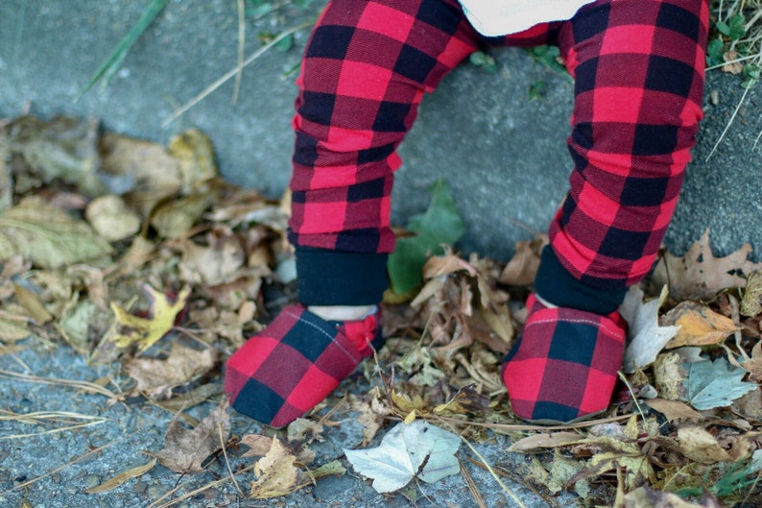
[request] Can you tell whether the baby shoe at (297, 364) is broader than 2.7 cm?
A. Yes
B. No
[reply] A
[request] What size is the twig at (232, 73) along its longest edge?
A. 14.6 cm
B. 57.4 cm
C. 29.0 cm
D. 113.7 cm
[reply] A
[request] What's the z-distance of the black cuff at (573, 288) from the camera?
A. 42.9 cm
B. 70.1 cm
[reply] B
